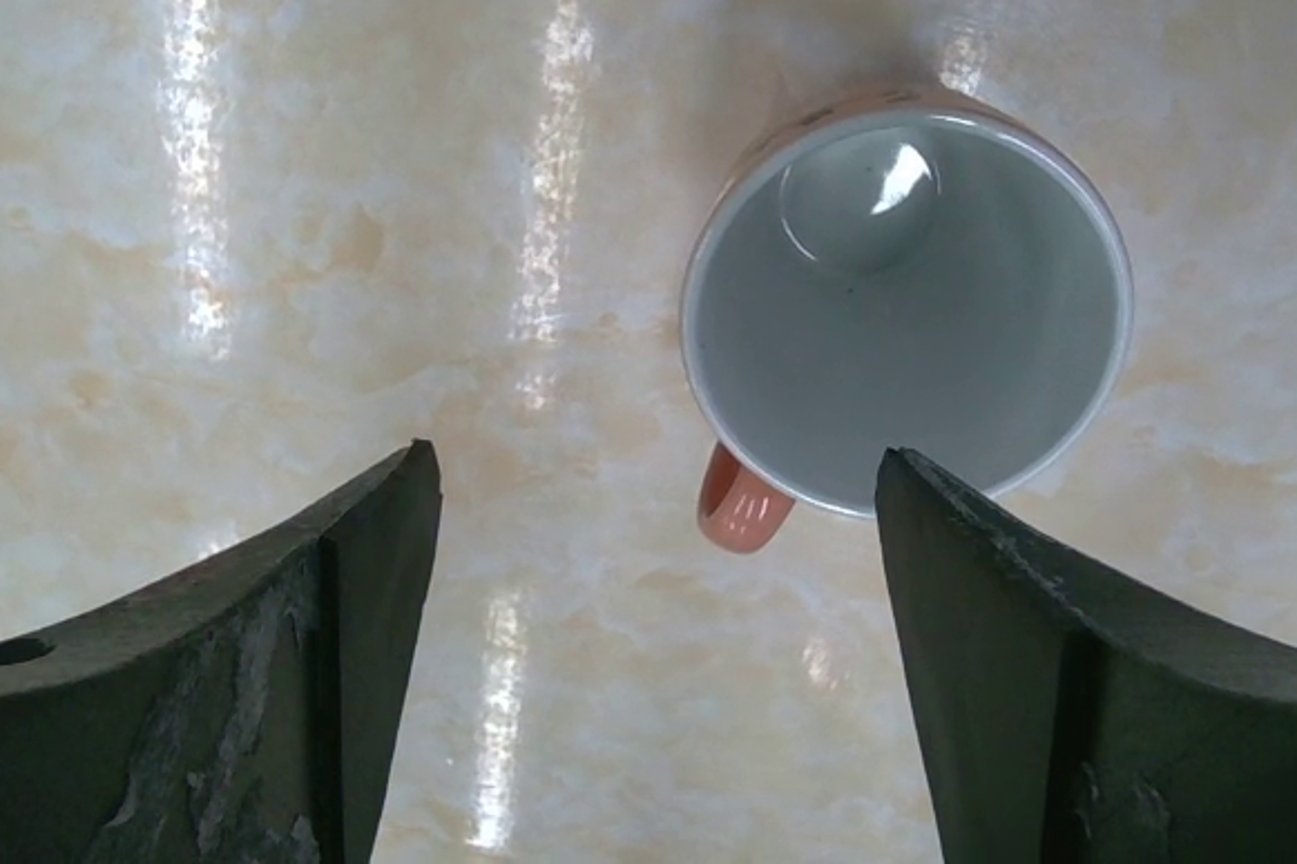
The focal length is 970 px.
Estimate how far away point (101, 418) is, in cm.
32.0
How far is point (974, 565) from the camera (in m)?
0.101
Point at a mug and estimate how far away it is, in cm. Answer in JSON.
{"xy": [909, 262], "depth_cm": 27.2}
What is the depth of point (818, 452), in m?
0.199
